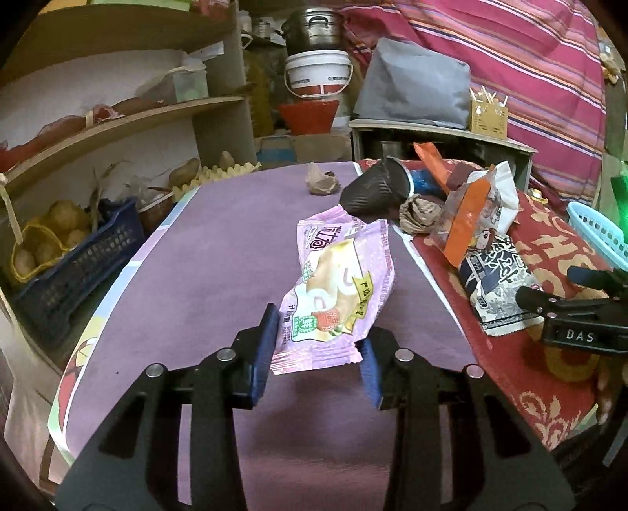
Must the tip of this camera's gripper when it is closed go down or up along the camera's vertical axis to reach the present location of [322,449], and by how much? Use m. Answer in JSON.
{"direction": "down", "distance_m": 0.073}

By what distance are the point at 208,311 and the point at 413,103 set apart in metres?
0.980

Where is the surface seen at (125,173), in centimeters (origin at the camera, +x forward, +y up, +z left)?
(54.5, 23.3, 57.5)

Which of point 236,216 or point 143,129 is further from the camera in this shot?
point 143,129

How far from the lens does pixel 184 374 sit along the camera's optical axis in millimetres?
69

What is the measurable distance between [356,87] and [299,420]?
47.41 inches

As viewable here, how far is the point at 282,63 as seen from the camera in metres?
0.920

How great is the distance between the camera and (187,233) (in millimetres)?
323

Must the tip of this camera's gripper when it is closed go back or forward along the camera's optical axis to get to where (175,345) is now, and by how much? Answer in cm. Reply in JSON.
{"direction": "forward", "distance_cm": 3.2}

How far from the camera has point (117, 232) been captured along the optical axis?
36.7 centimetres

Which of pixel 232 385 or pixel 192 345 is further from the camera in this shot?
pixel 192 345

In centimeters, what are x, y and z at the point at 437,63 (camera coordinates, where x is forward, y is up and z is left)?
(63.3, 71.2, -47.1)

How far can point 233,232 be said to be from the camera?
0.308 meters

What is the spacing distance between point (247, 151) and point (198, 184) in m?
0.229

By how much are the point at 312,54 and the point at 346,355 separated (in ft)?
3.614

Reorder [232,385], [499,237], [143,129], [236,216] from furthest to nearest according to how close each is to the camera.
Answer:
1. [143,129]
2. [236,216]
3. [499,237]
4. [232,385]

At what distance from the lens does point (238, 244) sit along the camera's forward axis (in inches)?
11.11

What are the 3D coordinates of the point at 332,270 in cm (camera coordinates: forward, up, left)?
(12.4, -1.0, -0.9)

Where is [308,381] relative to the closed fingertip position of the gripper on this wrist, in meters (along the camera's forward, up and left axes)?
(0.006, -0.048, 0.003)

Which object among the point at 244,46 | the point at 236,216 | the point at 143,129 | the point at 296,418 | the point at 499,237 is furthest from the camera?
the point at 244,46

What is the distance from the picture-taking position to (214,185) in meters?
0.493

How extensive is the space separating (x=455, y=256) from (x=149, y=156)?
34.15 inches

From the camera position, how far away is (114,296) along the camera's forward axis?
0.707ft

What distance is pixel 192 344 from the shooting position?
0.164 metres

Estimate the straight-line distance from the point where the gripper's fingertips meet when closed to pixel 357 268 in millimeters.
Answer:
36

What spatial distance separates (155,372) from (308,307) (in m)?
0.078

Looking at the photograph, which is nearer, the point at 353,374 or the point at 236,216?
the point at 353,374
